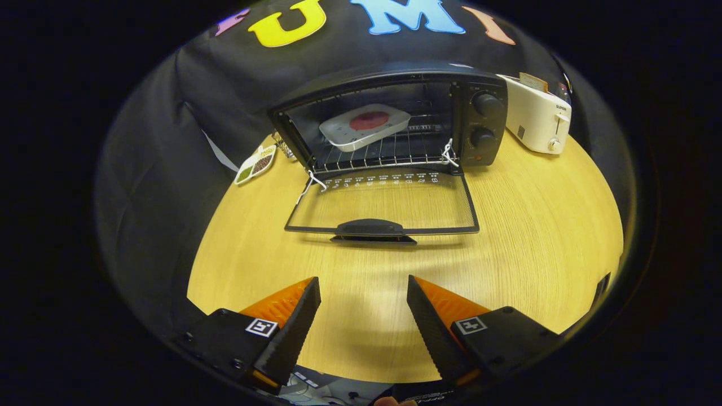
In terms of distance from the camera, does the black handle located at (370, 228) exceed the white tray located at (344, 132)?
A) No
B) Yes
A
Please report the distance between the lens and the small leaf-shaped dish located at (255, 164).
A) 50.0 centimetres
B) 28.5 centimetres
A
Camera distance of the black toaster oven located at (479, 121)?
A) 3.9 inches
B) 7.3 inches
B
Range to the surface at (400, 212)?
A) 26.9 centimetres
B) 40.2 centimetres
A
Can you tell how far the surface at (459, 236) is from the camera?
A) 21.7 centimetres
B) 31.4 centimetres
A
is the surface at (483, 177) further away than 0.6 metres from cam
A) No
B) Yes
A
